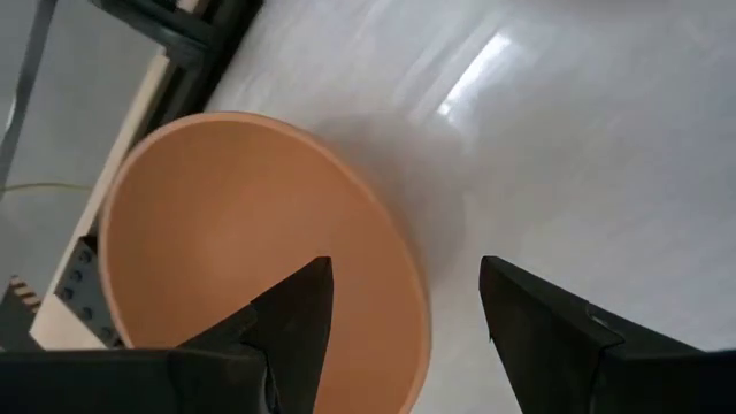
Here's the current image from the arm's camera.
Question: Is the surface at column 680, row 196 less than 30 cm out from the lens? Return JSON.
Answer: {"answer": true}

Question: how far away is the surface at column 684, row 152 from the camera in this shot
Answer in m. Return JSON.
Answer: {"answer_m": 0.150}

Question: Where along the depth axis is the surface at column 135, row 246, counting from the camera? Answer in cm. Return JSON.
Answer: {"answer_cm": 20.4}

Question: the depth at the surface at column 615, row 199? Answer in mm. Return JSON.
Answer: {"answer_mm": 161}

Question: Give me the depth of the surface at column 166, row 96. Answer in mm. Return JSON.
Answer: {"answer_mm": 221}

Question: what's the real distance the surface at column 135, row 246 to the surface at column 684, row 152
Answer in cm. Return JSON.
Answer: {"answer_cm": 26.7}

